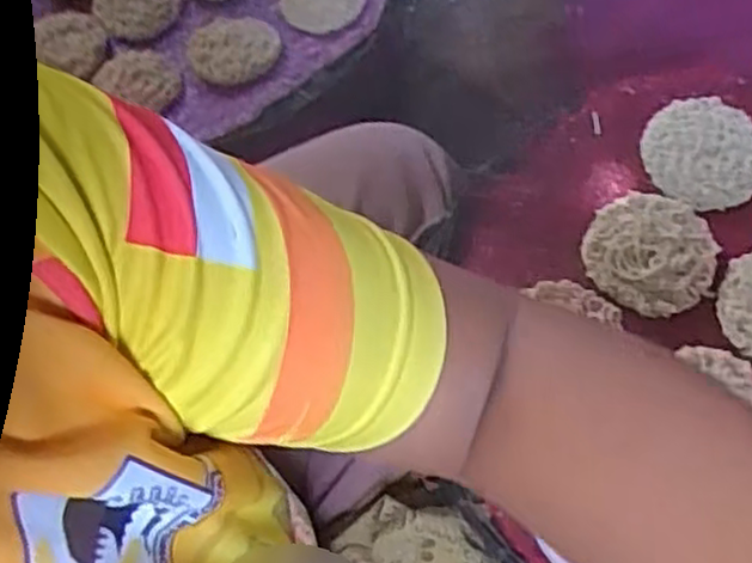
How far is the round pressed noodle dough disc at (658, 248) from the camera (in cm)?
54.9
